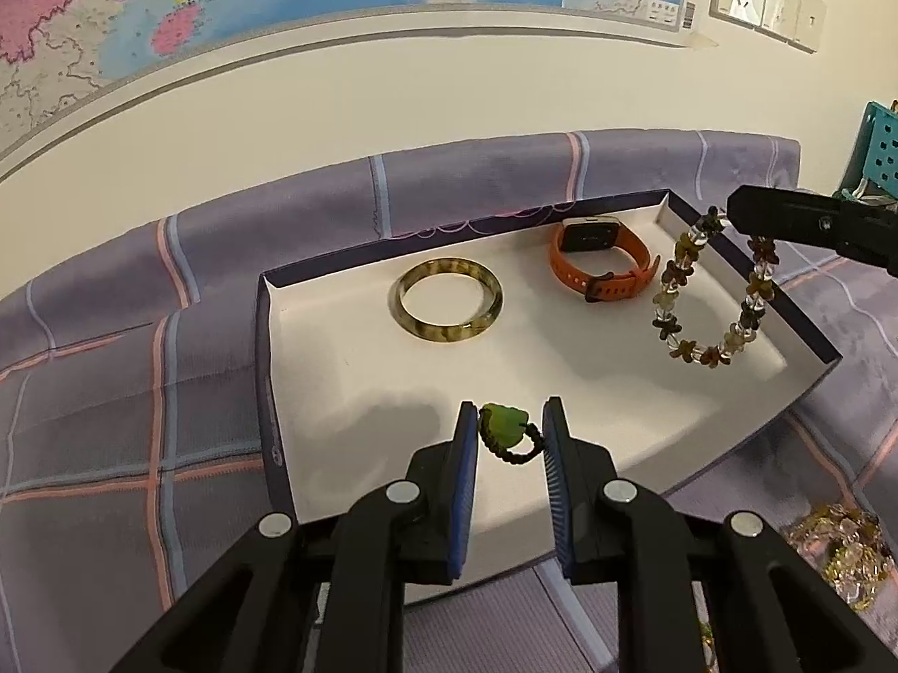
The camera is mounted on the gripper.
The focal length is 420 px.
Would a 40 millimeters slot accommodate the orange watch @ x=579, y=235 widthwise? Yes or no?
No
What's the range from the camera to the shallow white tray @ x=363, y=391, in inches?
7.8 inches or so.
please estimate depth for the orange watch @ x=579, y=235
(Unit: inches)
Roughly 10.9 inches from the viewpoint.
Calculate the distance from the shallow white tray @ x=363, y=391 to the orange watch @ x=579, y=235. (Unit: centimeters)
roughly 17.2 centimeters
